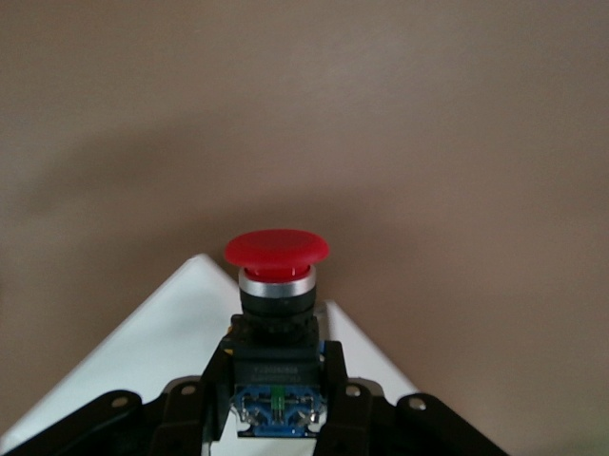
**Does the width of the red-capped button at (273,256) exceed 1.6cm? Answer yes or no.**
yes

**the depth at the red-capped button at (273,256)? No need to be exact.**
13cm

